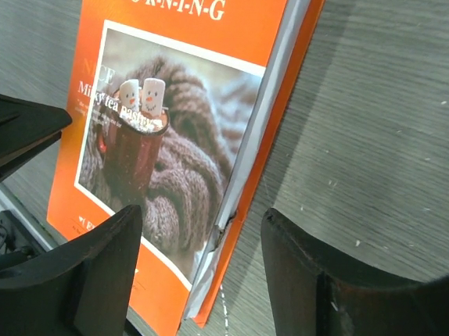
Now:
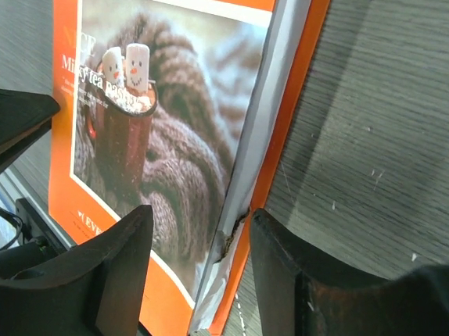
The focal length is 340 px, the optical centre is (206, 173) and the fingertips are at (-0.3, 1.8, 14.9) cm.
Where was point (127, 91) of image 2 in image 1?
[142, 115]
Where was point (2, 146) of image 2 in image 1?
[22, 149]
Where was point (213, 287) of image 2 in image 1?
[204, 276]
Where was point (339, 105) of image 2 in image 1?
[306, 133]
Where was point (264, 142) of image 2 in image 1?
[253, 157]
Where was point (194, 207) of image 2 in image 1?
[196, 206]
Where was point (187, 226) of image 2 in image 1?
[188, 223]
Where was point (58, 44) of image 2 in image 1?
[76, 72]
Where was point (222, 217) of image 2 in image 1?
[219, 213]
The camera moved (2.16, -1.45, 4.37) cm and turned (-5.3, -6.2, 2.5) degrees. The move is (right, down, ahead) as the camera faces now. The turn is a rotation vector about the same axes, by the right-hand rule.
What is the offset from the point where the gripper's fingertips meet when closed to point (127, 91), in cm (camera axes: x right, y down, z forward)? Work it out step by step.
Same point in image 1: (142, 115)
Lens distortion: small
With the camera's turn undone = (142, 115) rotated by (5.3, 6.2, -2.5) degrees = (175, 85)
Disparity in x = 175 - 127 = 48 px
Pixels from centre = 175 - 206 = -31 px
Depth = (focal length × move right - pixels from centre × move ahead) / disparity = (340 × 2.16 - (-31) × 4.37) / 48 = (734.4 - (-135.47)) / 48 = 869.87 / 48 = 18.1 cm
Right of the camera = (x - centre x) × depth / focal length = (127 - 206) × 18.1 / 340 = -4.2 cm
Down from the camera = (y - centre y) × depth / focal length = (91 - 173) × 18.1 / 340 = -4.4 cm
From the fingertips = (right, down, depth) - fingertips = (-4.2, -4.4, 18.1) - (-0.3, 1.8, 14.9) = (-3.9, -6.2, 3.2) cm
Between the fingers? no
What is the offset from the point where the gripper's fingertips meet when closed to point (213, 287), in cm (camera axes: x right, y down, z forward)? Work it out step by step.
Same point in image 1: (204, 276)
Lens distortion: small
With the camera's turn undone = (204, 276) rotated by (5.3, 6.2, -2.5) degrees = (244, 242)
Disparity in y = 242 - 287 = -45 px
Pixels from centre = 242 - 173 = 69 px
Depth = (focal length × move down - pixels from centre × move ahead) / disparity = (340 × (-1.45) - 69 × 4.37) / (-45) = (-493 - 301.53) / (-45) = -794.53 / (-45) = 17.7 cm
Right of the camera = (x - centre x) × depth / focal length = (213 - 206) × 17.7 / 340 = 0.4 cm
Down from the camera = (y - centre y) × depth / focal length = (287 - 173) × 17.7 / 340 = 5.9 cm
From the fingertips = (right, down, depth) - fingertips = (0.4, 5.9, 17.7) - (-0.3, 1.8, 14.9) = (0.7, 4.1, 2.8) cm
Between the fingers? no
